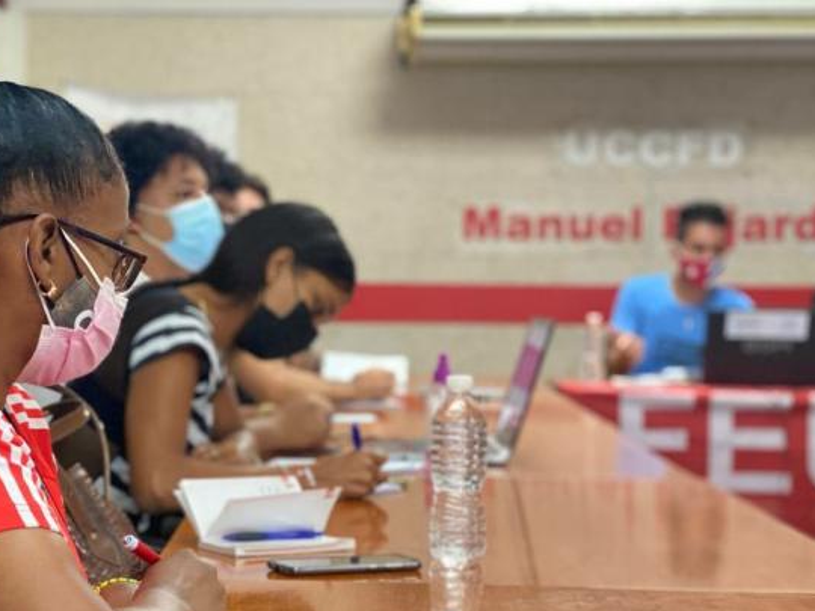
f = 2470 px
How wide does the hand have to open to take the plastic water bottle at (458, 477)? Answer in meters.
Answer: 0.06
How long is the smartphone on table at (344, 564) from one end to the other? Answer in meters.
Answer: 0.16
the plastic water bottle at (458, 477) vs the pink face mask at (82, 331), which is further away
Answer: plastic water bottle
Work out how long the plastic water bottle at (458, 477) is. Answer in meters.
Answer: 0.22
